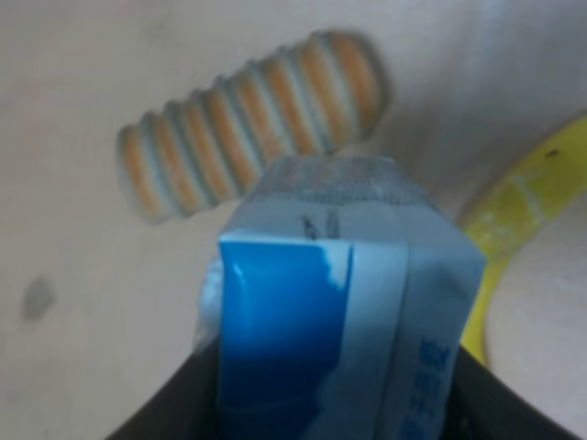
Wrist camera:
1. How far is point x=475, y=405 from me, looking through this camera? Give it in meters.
0.08 meters.
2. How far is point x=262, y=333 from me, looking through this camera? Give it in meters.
0.08 meters.
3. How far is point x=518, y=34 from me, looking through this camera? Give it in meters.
0.32 meters.
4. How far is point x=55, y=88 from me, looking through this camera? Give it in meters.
0.33 meters.
